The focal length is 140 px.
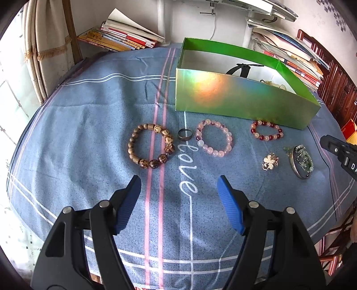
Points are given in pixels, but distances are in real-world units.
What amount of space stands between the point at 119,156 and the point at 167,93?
0.14m

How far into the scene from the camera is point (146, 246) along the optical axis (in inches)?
4.17

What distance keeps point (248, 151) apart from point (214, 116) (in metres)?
0.08

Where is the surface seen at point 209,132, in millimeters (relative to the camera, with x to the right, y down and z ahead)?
(43, -13, 190)

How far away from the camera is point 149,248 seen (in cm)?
10.5

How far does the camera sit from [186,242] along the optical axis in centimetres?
11.1

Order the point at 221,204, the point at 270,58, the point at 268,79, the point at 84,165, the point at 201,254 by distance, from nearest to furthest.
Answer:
the point at 201,254 < the point at 221,204 < the point at 84,165 < the point at 270,58 < the point at 268,79

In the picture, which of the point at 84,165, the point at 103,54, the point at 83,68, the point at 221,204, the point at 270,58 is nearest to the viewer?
the point at 221,204

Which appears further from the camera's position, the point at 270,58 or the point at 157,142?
the point at 270,58

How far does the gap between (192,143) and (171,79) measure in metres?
0.17

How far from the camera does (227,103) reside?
185mm

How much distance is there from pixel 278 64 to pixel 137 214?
0.46m

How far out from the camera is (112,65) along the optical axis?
32.0cm

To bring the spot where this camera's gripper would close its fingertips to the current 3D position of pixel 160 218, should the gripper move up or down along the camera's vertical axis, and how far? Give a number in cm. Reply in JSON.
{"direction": "down", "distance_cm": 4.3}

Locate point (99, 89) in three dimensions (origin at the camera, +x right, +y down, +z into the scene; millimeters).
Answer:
(-176, -116, 253)

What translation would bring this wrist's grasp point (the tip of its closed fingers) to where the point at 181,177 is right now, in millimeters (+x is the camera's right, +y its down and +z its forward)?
(3, 6, 22)

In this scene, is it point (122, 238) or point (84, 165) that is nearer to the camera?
point (122, 238)

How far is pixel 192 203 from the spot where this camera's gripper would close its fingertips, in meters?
0.03

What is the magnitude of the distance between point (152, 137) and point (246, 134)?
13.9 cm

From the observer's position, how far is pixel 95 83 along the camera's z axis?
271 mm

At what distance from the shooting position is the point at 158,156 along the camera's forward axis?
0.16 metres

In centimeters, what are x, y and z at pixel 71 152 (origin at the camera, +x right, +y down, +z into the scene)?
(-16.3, 1.7, 16.3)

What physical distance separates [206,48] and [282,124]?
25.0 cm

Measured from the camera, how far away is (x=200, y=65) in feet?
1.03

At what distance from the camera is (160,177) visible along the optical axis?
0.15m

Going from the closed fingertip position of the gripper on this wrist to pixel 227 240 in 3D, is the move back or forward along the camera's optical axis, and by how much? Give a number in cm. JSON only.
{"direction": "back", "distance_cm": 2.1}

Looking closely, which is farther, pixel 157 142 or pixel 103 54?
pixel 103 54
